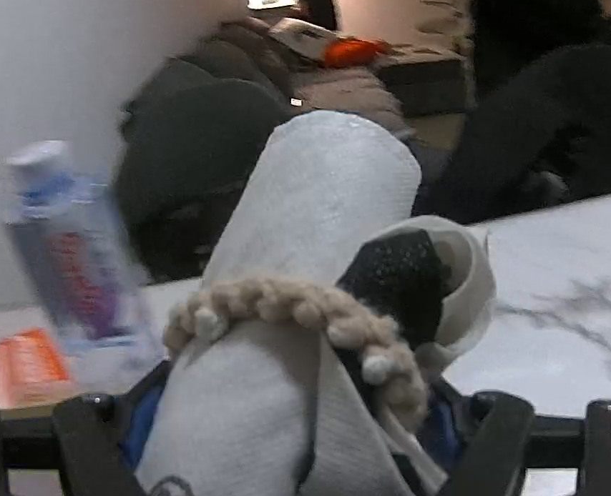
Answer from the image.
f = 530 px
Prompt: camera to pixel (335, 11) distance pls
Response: That's 3877 mm.

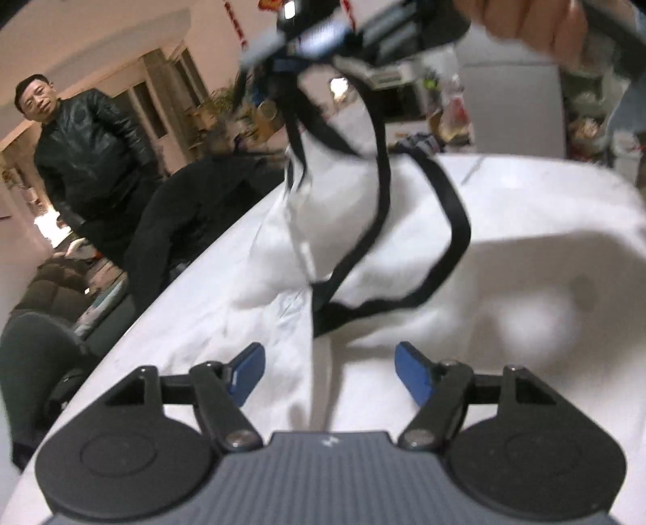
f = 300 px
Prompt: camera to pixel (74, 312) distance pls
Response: That's 1291 mm.

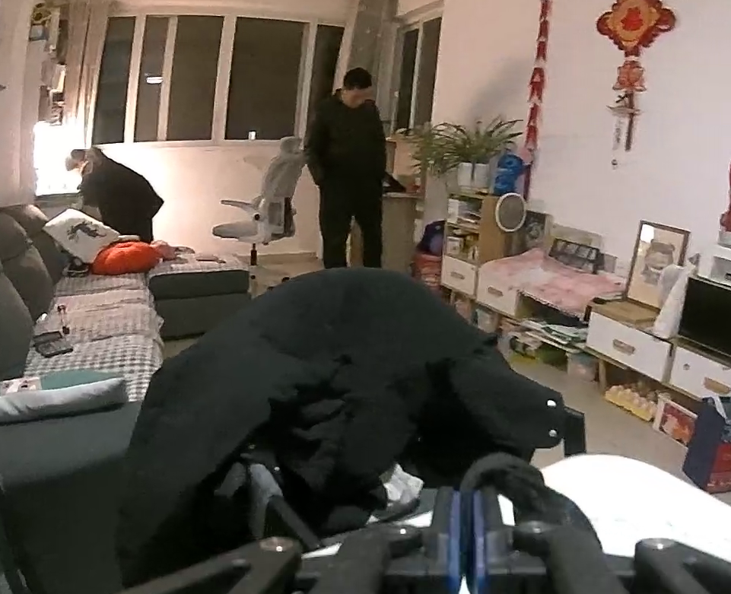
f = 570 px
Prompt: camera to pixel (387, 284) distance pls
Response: That's 884 mm.

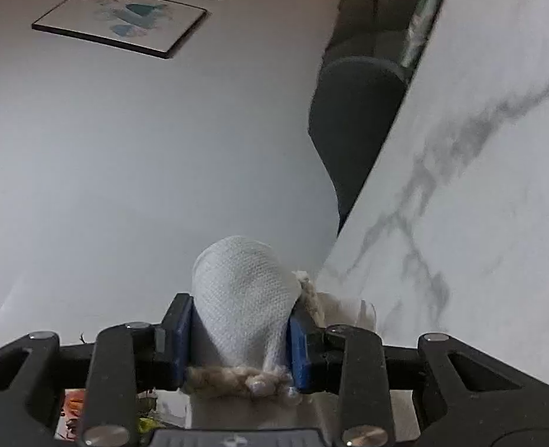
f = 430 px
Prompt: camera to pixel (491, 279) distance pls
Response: That's 217 mm.

